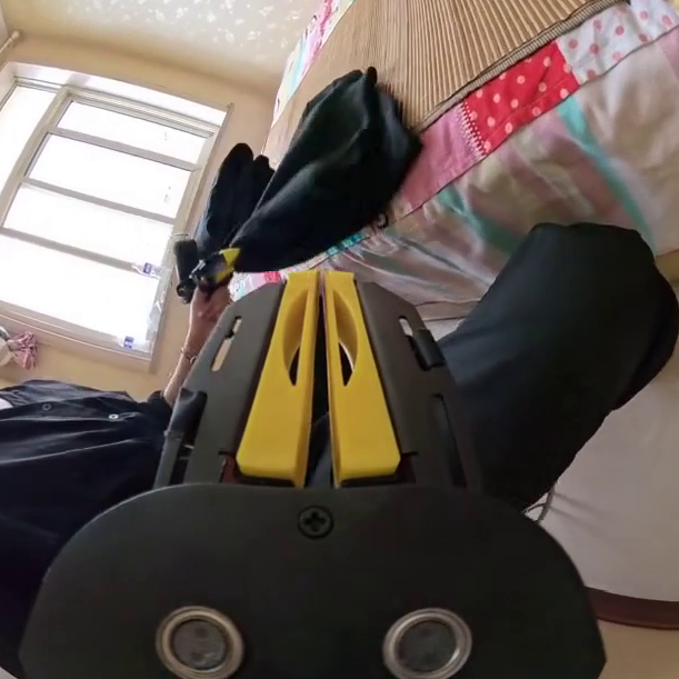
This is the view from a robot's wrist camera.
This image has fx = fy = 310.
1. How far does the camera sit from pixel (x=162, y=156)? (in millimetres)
I'd estimate 1737 millimetres.
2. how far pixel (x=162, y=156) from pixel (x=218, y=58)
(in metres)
I get 0.84 metres.
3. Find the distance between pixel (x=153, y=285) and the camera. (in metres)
1.78 metres, roughly.
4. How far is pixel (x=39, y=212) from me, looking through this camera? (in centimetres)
It's about 137 centimetres away.
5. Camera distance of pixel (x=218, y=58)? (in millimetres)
It's about 1513 millimetres away.
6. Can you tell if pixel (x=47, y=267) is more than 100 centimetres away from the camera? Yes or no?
Yes
